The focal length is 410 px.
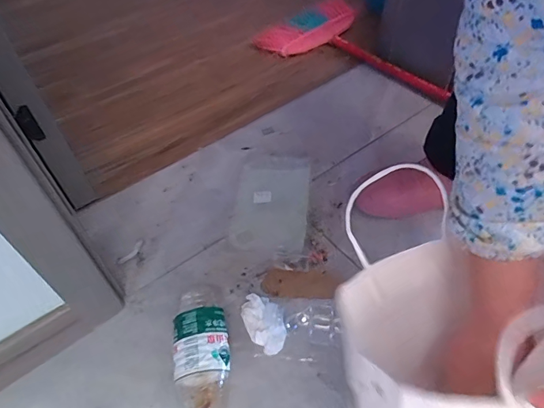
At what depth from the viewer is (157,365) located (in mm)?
607

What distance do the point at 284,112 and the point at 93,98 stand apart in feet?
1.59

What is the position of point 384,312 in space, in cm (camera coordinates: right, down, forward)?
(11.1, 10.7, 41.0)

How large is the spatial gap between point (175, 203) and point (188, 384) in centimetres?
34.3

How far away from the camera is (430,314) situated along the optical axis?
16.61 inches

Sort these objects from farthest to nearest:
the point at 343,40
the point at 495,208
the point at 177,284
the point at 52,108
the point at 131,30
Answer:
the point at 131,30 > the point at 343,40 > the point at 52,108 > the point at 177,284 > the point at 495,208

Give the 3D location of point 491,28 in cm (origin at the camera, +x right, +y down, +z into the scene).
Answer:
(13.4, -10.7, 25.3)

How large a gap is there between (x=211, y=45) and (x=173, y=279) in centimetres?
76.3

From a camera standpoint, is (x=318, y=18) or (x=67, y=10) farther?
(x=67, y=10)

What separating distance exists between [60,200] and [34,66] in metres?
0.63

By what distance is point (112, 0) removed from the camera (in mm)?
1400

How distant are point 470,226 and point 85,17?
55.08 inches

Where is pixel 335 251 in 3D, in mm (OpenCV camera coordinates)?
(107, 80, 698)

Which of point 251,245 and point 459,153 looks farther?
point 251,245

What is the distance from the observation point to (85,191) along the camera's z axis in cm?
80.4

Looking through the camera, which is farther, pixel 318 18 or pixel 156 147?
pixel 318 18

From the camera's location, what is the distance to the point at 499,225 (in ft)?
1.01

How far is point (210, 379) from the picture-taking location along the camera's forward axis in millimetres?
573

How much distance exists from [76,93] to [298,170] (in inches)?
24.51

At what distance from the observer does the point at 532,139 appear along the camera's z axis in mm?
278

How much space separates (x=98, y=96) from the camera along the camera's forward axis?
1.04 metres

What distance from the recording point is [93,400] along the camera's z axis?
572 mm

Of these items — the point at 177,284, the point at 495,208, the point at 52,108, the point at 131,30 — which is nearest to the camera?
the point at 495,208
